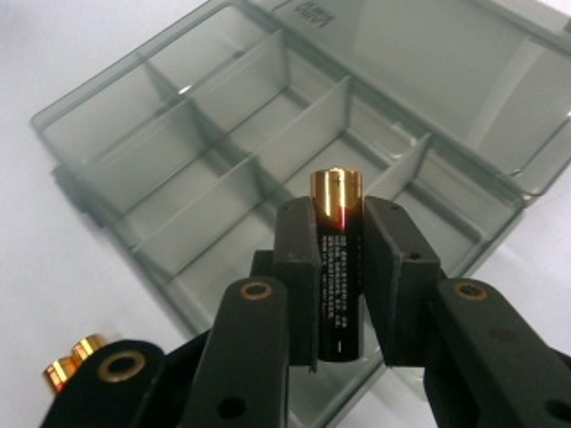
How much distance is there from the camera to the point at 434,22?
0.805 ft

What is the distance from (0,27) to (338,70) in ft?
0.873

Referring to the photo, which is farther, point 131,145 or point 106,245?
point 106,245

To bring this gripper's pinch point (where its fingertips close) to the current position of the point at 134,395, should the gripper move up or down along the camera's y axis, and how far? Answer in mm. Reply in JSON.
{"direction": "down", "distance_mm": 19}

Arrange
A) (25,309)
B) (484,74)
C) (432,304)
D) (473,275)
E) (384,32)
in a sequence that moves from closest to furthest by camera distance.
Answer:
(432,304), (473,275), (25,309), (484,74), (384,32)

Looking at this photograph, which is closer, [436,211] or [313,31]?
[436,211]

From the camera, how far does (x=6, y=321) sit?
0.200 m

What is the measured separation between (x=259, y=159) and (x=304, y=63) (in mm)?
78

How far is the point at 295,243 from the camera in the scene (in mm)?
82

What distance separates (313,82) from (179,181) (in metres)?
0.098

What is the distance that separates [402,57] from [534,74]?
77mm

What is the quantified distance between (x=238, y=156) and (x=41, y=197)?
12.5cm

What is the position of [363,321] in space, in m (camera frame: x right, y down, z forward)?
(0.019, 0.027, 0.096)

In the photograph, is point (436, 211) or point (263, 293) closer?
point (263, 293)

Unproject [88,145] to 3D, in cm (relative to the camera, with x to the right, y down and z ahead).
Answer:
(-10.9, -3.8, 21.9)

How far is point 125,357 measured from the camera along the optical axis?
0.062 meters

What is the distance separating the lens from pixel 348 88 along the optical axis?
0.192 meters

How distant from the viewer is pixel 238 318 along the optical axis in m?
0.064

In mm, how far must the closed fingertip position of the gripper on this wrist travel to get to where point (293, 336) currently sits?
41

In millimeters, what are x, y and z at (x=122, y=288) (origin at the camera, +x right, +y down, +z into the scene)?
(-83, 38, 200)

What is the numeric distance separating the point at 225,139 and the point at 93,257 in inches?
3.78

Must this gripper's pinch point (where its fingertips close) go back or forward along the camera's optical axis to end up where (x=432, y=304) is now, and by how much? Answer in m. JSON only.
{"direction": "back", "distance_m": 0.041}

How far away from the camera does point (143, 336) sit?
189 millimetres

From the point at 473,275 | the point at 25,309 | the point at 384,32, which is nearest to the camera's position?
the point at 473,275

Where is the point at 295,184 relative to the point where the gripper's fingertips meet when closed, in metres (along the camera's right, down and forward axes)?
(-0.008, -0.022, 0.100)

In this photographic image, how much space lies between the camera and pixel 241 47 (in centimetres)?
25.1

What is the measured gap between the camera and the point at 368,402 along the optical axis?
0.165m
